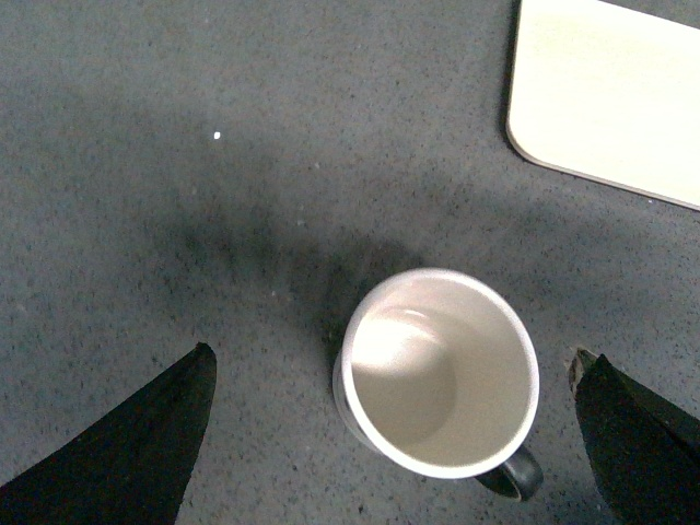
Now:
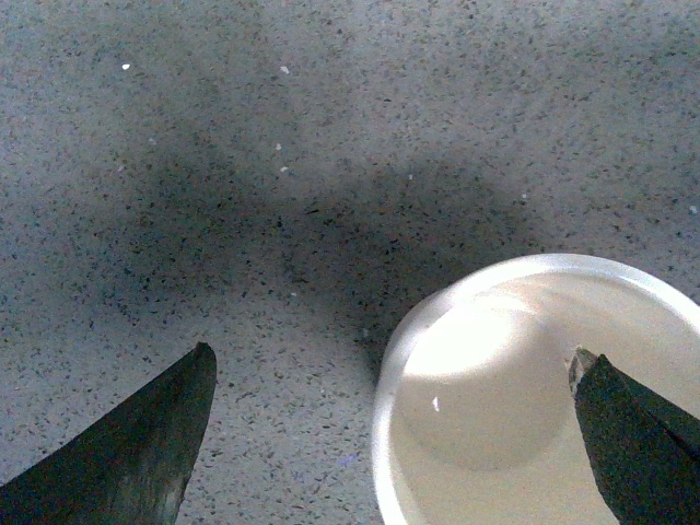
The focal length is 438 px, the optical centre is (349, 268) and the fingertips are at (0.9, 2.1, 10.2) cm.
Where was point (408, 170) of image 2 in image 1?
[379, 242]
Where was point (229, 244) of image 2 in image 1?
[254, 257]
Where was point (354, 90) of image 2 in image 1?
[357, 188]
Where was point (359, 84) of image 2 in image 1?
[360, 186]
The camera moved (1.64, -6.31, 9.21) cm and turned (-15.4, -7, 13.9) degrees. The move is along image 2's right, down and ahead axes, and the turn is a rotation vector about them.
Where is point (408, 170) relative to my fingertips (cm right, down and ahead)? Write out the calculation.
Same point in image 1: (379, 242)
Lens distortion: small
Without the rotation = (379, 242) rotated by (15.4, 7, -13.9) degrees = (414, 105)
Disparity in y = 105 − 170 = -65 px
Pixels from centre = 105 − 268 = -163 px
Depth = (focal length × move down − pixels from centre × move ahead) ÷ disparity = (438 × (-6.31) − (-163) × 9.21) ÷ (-65) = (-2763.78 − (-1501.23)) ÷ (-65) = -1262.55 ÷ (-65) = 19.4 cm
Right of the camera = (x − centre x) × depth ÷ focal length = (408 − 349) × 19.4 ÷ 438 = 2.6 cm
Down from the camera = (y − centre y) × depth ÷ focal length = (170 − 268) × 19.4 ÷ 438 = -4.3 cm
From the fingertips = (right, down, depth) − fingertips = (2.6, -4.3, 19.4) − (0.9, 2.1, 10.2) = (1.7, -6.4, 9.2) cm
Would the fingertips close on that exact spot? no
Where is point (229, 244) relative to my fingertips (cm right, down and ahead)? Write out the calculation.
Same point in image 1: (254, 257)
Lens distortion: small
Without the rotation = (254, 257) rotated by (15.4, 7, -13.9) degrees = (292, 156)
Disparity in y = 156 − 244 = -88 px
Pixels from centre = 156 − 268 = -112 px
Depth = (focal length × move down − pixels from centre × move ahead) ÷ disparity = (438 × (-6.31) − (-112) × 9.21) ÷ (-88) = (-2763.78 − (-1031.52)) ÷ (-88) = -1732.26 ÷ (-88) = 19.7 cm
Right of the camera = (x − centre x) × depth ÷ focal length = (229 − 349) × 19.7 ÷ 438 = -5.4 cm
Down from the camera = (y − centre y) × depth ÷ focal length = (244 − 268) × 19.7 ÷ 438 = -1.1 cm
From the fingertips = (right, down, depth) − fingertips = (-5.4, -1.1, 19.7) − (0.9, 2.1, 10.2) = (-6.3, -3.2, 9.5) cm
Would the fingertips close on that exact spot? no
